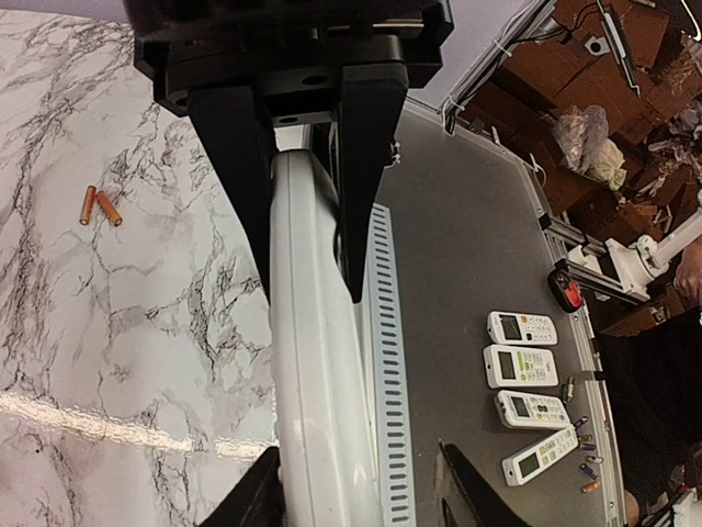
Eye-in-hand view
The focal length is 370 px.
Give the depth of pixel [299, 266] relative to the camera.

It's roughly 95 mm from the lens.

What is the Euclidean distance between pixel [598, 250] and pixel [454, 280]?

553 mm or so.

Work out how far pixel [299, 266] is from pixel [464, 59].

About 703 mm apart.

